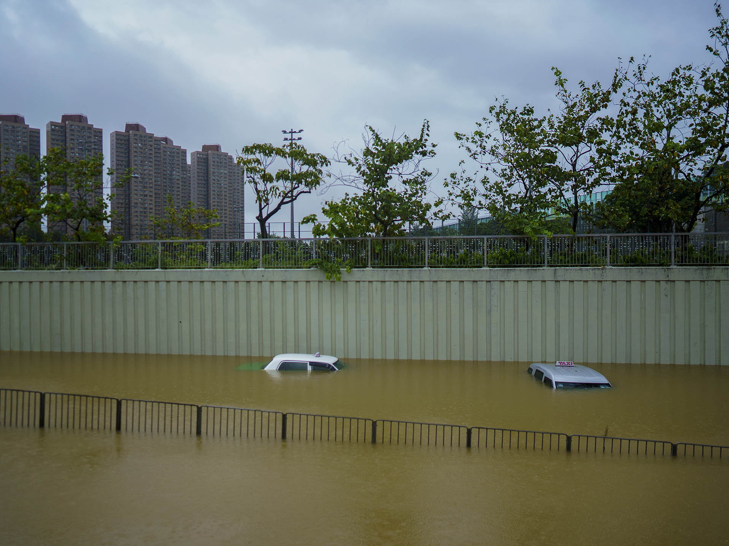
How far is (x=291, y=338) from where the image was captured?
694 inches

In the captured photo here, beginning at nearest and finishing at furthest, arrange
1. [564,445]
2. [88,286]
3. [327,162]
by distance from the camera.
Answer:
1. [564,445]
2. [88,286]
3. [327,162]

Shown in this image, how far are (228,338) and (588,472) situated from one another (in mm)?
12683

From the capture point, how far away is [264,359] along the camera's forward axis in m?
17.1

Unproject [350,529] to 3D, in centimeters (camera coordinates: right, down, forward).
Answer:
(-15, 286, 622)

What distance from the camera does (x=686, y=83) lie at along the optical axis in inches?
688

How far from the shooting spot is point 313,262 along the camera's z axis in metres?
17.3

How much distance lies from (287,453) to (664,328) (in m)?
12.2

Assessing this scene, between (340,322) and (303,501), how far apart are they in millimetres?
10508

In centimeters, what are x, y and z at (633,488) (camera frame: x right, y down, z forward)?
(350, 280, 718)

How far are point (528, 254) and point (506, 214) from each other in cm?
242

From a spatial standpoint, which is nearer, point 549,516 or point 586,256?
point 549,516

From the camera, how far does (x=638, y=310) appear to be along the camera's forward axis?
1592 centimetres

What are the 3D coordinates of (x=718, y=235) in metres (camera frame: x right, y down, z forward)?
(10.09, -1.08, 15.67)

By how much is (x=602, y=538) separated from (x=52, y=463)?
741 centimetres

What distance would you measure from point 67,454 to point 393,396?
6.44 meters

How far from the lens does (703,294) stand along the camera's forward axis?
15590mm

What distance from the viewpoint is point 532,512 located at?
6573 mm

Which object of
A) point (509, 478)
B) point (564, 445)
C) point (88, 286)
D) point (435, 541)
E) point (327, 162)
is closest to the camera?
point (435, 541)

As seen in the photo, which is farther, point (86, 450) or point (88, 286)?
point (88, 286)

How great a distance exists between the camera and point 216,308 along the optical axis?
18.0m

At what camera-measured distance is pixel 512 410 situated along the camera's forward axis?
11099 mm

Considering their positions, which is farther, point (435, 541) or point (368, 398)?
point (368, 398)
